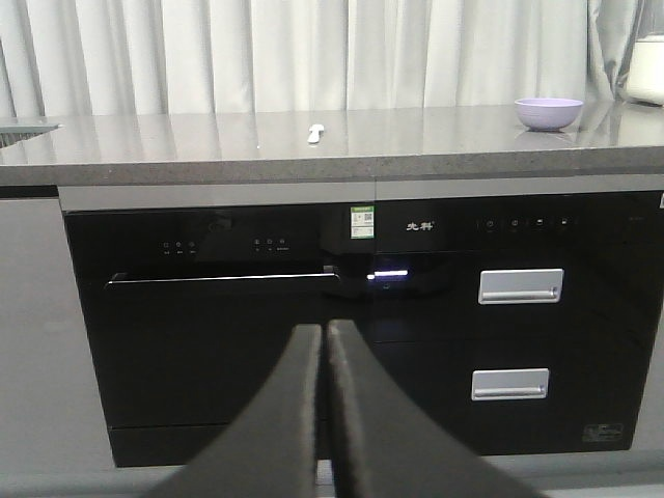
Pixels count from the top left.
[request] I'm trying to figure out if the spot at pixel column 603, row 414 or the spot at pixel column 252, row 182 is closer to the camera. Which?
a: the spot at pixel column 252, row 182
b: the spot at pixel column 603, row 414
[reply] a
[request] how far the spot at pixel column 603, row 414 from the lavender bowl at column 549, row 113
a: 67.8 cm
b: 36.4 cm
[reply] a
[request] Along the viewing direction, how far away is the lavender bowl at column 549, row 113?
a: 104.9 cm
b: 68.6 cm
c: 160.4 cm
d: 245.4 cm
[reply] a
